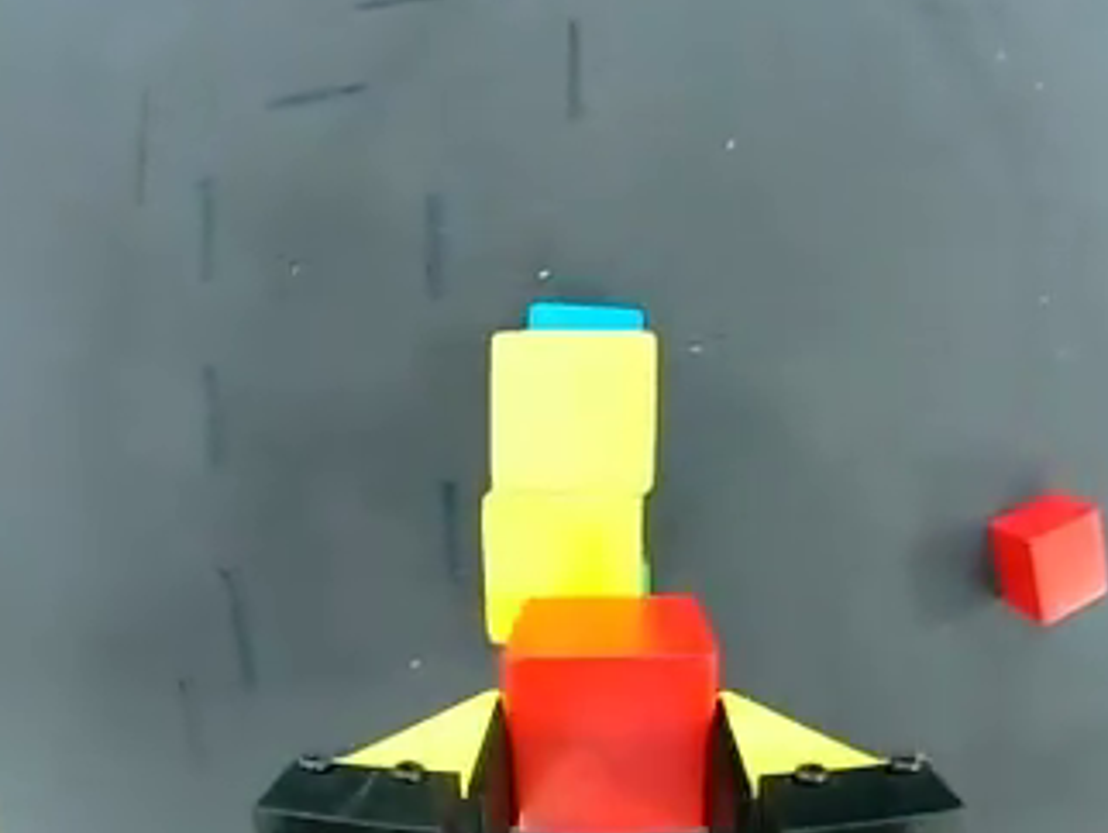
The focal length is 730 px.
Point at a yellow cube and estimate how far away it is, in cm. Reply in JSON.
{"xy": [569, 394], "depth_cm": 13.2}
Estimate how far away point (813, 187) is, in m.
0.21
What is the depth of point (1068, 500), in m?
0.21
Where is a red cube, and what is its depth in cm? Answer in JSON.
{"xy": [610, 679], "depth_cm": 10.2}
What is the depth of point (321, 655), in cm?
23.0
